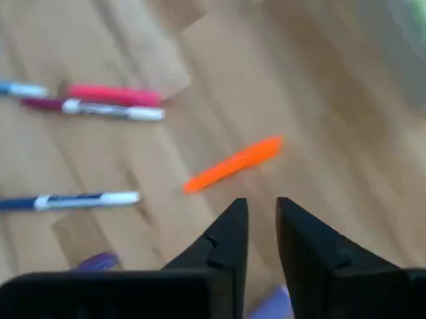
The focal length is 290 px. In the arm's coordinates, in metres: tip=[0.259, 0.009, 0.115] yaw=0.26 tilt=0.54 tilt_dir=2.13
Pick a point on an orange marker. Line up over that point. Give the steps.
Orange marker: pixel (233, 164)
Where the gripper would land: (276, 206)
Offset right in the picture ~ -0.033 m
Offset up in the picture ~ 0.034 m
Picture right, in the arm's axes = (cos(yaw), sin(yaw)) = (cos(0.26), sin(0.26)) = (0.966, 0.257)
Picture up, in the arm's axes = (-sin(yaw), cos(yaw)) = (-0.257, 0.966)
Move = offset right * picture right + offset up * picture up = -0.033 * (0.966, 0.257) + 0.034 * (-0.257, 0.966) = (-0.041, 0.024) m
Goal = tip + move = (0.259, 0.009) + (-0.041, 0.024) = (0.218, 0.033) m
Length of the move = sqrt((-0.041)**2 + 0.024**2) = 0.048 m
Lined up to begin with (within 0.02 m)? 0.048 >= 0.02, so no
